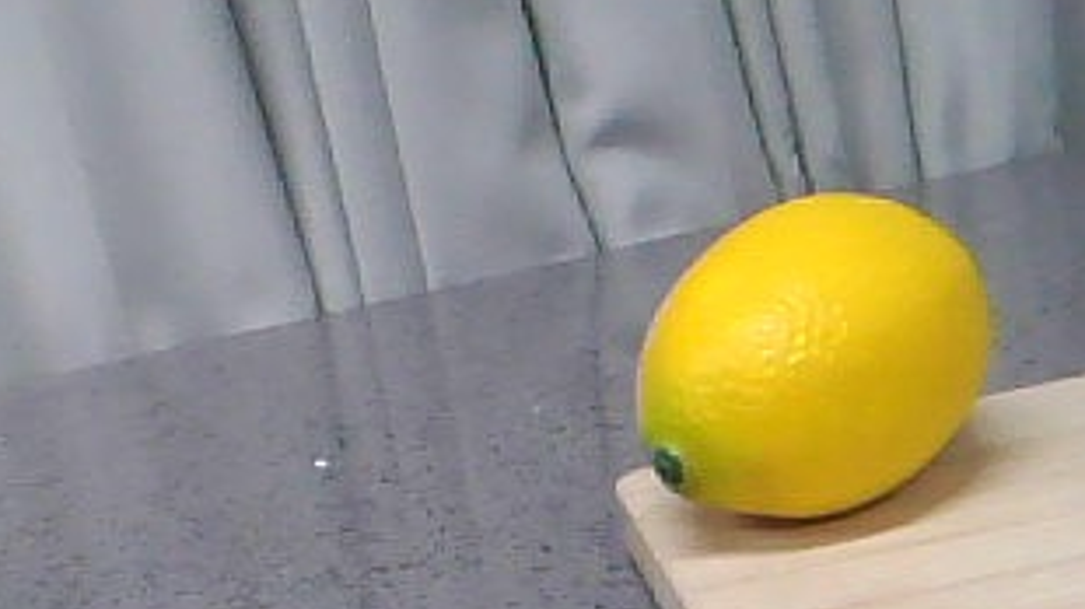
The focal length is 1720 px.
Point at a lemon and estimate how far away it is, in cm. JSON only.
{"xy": [817, 351], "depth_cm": 35.4}
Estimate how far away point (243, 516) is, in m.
0.52
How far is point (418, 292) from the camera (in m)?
0.75
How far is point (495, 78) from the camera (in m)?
0.72
